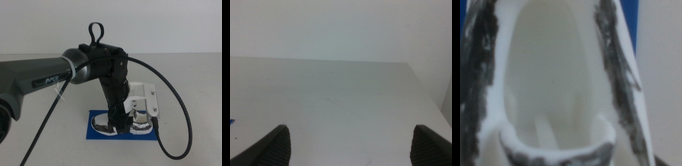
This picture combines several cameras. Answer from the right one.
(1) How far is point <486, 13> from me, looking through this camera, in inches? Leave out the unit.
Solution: 3.9
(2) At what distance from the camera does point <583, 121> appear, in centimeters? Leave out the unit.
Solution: 13.0
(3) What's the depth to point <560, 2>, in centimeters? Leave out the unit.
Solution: 13.0
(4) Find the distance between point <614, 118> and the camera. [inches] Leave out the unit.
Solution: 4.7
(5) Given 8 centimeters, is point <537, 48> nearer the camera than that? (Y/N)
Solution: N
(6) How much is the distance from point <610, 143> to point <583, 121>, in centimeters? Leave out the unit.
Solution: 4.2
